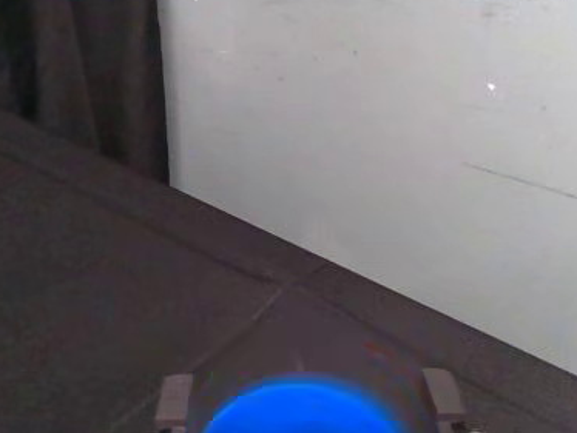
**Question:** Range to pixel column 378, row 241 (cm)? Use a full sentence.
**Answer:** In this image, the depth of pixel column 378, row 241 is roughly 75.9 cm.

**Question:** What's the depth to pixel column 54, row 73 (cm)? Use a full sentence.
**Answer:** Relative to the camera, pixel column 54, row 73 sits at a depth of 78.3 cm.

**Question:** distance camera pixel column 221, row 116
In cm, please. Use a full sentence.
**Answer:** In this image, the depth of pixel column 221, row 116 is roughly 83.7 cm.

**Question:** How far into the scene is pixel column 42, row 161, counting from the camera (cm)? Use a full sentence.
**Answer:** Relative to the camera, pixel column 42, row 161 sits at a depth of 53.3 cm.

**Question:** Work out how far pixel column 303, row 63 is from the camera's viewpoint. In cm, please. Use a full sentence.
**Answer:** The camera sees pixel column 303, row 63 at a depth of 72.0 cm.

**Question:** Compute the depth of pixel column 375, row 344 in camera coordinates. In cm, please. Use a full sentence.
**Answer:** Pixel column 375, row 344 sits 35.2 cm from the camera.

